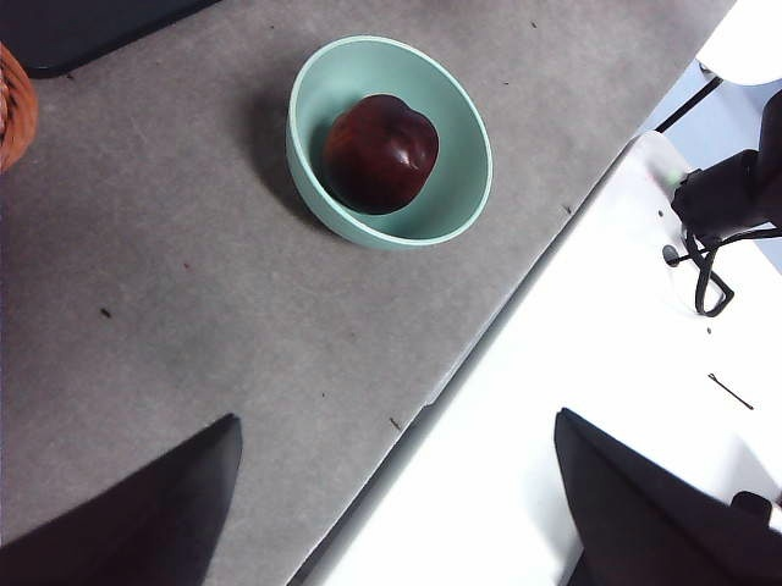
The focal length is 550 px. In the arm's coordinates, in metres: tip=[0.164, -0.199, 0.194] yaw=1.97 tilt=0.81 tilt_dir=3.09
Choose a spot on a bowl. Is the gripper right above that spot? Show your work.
Bowl: at (319, 90)
Going straight down, the gripper lands at: (254, 466)
Gap right in the image ≈ 0.011 m
Gap up in the image ≈ 0.198 m
Image right, in the arm's axes = (cos(yaw), sin(yaw)) = (cos(1.97), sin(1.97)) = (-0.389, 0.921)
Image up, in the arm's axes = (-sin(yaw), cos(yaw)) = (-0.921, -0.389)
Move = gap right × image right + gap up × image up = 0.011 × (-0.389, 0.921) + 0.198 × (-0.921, -0.389) = (-0.187, -0.067) m
Target = tip + move = (0.164, -0.199) + (-0.187, -0.067) = (-0.023, -0.266) m
Distance to move = √((-0.187)² + (-0.067)²) = 0.199 m
Lined up (within 0.02 m)? 0.199 ≥ 0.02, so no
